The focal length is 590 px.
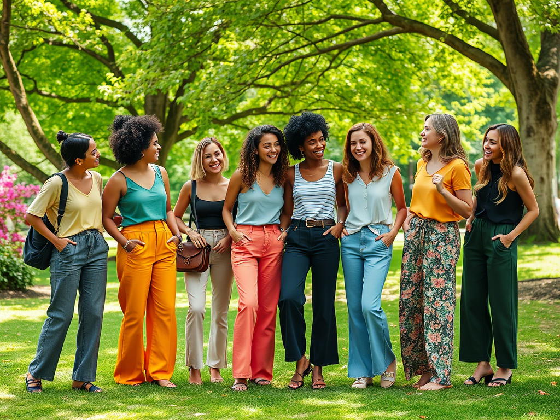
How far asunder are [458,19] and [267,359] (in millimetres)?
11186

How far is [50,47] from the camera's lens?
19.7 meters

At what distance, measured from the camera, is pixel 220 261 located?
5707 millimetres

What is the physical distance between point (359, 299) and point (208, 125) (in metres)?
9.35

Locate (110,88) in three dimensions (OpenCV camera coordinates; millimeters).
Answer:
(-4238, -3037, 14625)

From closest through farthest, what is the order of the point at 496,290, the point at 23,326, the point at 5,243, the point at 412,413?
the point at 412,413, the point at 496,290, the point at 23,326, the point at 5,243

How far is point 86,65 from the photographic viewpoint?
66.5 feet

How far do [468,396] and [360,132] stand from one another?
8.12ft

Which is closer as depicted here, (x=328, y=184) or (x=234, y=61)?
(x=328, y=184)

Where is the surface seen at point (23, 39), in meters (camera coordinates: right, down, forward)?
(-7.55, -5.02, 17.27)

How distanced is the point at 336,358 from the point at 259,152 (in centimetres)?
202

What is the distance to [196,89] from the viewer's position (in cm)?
1359

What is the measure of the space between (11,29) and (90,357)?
14522 millimetres

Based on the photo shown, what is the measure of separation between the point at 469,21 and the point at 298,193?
35.5 ft

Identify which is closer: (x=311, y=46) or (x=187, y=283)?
(x=187, y=283)

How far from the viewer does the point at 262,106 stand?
66.2ft

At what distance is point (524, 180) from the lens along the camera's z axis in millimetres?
5145

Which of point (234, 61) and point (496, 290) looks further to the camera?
point (234, 61)

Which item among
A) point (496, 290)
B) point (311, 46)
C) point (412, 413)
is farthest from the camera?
point (311, 46)

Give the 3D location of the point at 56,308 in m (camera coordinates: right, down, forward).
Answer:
(-1.94, 0.86, 5.10)

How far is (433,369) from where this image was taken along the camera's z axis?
16.9 feet

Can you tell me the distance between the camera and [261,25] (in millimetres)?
13758

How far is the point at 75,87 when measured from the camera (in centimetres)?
2069
